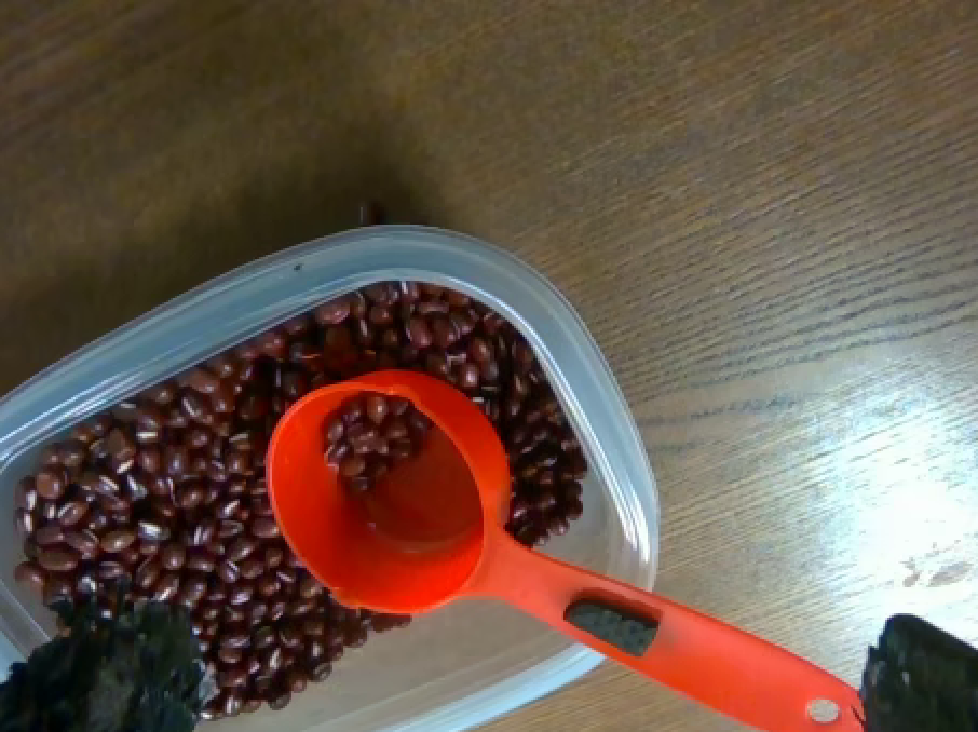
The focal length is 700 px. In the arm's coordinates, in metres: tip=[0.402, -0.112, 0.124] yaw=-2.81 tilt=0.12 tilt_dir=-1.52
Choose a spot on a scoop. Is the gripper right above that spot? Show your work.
Scoop: pixel (406, 547)
Going straight down, the gripper lands at: (532, 411)
Error right in the picture ≈ -0.033 m
Error up in the picture ≈ -0.035 m
Picture right, in the arm's axes = (cos(yaw), sin(yaw)) = (cos(-2.81), sin(-2.81)) = (-0.946, -0.326)
Picture up, in the arm's axes = (-sin(yaw), cos(yaw)) = (0.326, -0.946)
Move = error right * picture right + error up * picture up = -0.033 * (-0.946, -0.326) + (-0.035) * (0.326, -0.946) = (0.020, 0.044) m
Target = tip + move = (0.402, -0.112) + (0.020, 0.044) = (0.422, -0.068) m
Length of the move = sqrt(0.020^2 + 0.044^2) = 0.048 m
Lined up (within 0.02 m)? 0.048 >= 0.02, so no
